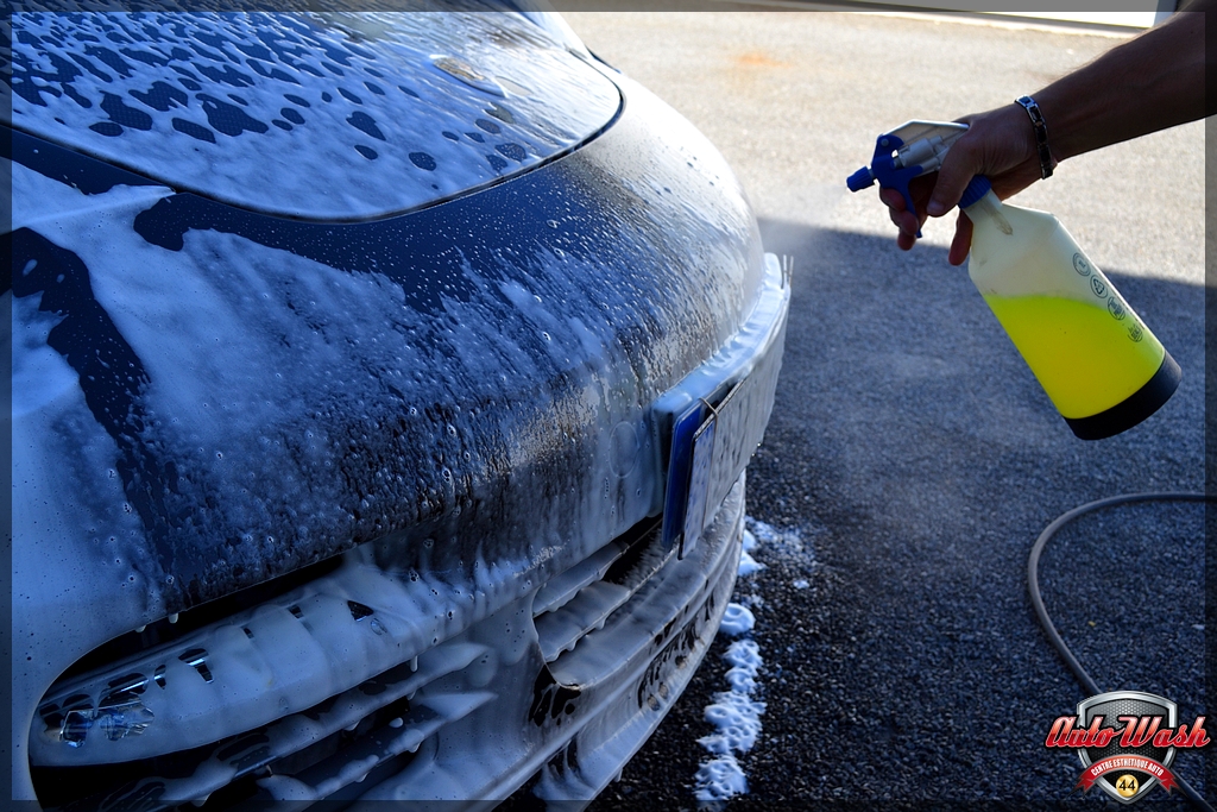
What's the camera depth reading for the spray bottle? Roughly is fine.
About 1.09 m

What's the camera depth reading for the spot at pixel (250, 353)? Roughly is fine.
About 0.78 m

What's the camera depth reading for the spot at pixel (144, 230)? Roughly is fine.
About 0.80 m

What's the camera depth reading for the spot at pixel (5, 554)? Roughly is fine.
About 0.72 m

